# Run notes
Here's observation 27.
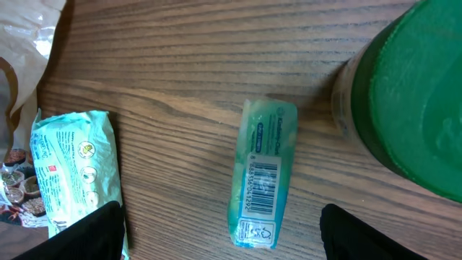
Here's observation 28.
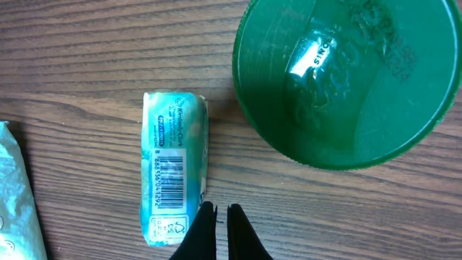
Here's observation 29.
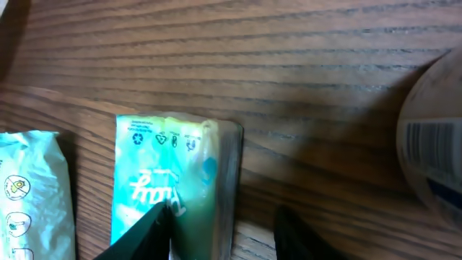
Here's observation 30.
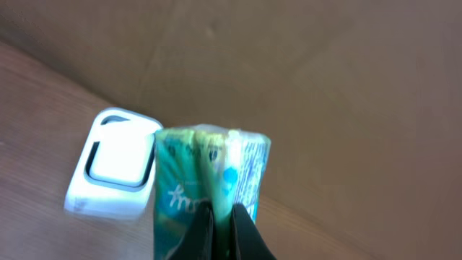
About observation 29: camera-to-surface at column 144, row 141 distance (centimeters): 9
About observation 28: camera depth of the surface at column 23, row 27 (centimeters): 17
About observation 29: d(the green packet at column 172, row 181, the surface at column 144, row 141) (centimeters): 2
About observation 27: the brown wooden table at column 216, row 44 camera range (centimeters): 17
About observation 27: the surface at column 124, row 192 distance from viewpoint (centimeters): 20
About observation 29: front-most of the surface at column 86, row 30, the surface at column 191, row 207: surface at column 191, row 207
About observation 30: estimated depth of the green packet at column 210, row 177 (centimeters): 9
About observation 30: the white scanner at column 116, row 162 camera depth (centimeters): 28
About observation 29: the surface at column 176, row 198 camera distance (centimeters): 8
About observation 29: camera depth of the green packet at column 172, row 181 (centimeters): 8
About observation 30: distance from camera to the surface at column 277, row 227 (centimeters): 44
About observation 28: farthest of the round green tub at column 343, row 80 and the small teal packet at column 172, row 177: small teal packet
